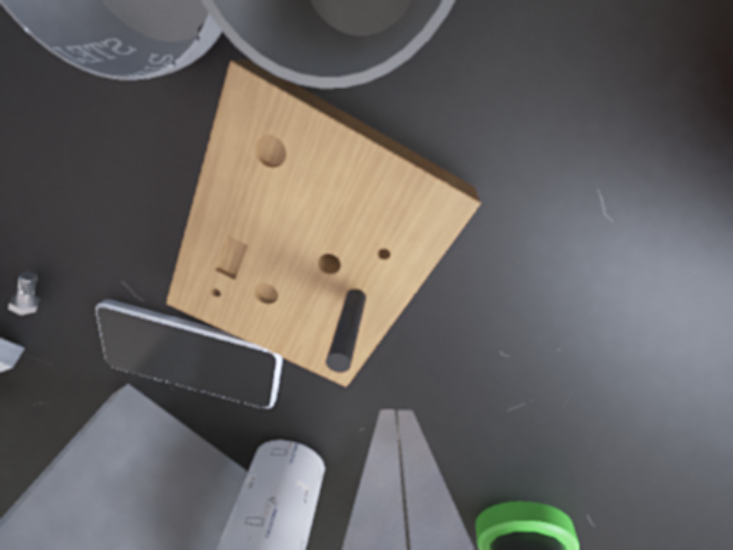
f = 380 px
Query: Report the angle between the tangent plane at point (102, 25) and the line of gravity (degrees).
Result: 32
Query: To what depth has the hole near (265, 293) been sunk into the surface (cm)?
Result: 0.5
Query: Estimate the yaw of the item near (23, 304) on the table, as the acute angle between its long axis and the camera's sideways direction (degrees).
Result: 57
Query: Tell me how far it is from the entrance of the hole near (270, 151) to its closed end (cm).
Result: 0.5
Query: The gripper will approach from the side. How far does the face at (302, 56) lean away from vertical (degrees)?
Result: 10
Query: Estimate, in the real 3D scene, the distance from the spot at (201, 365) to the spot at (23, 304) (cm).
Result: 13.8
